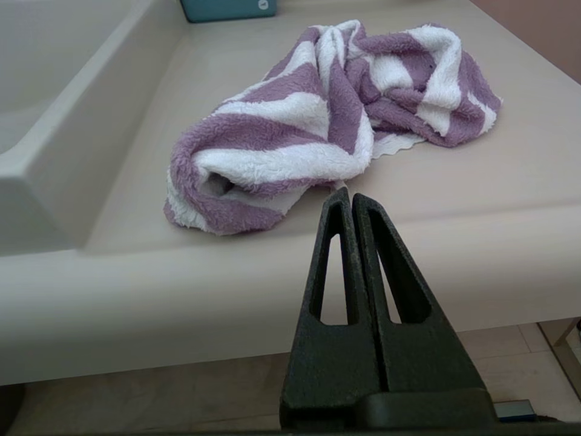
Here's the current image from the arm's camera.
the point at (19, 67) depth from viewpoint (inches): 17.4
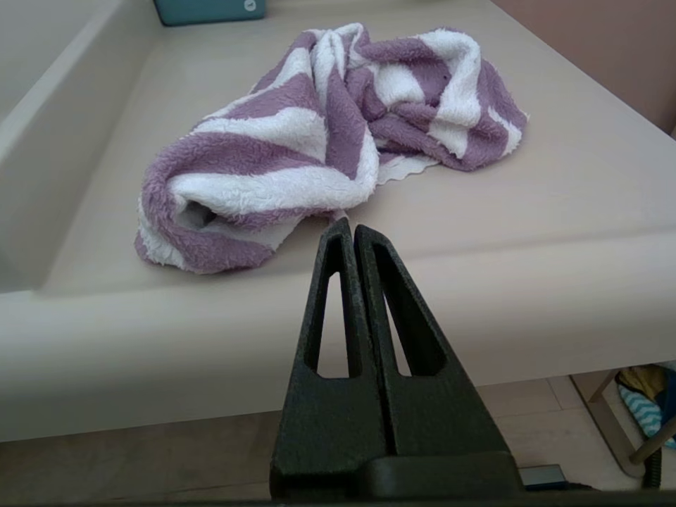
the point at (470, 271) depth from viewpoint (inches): 8.5
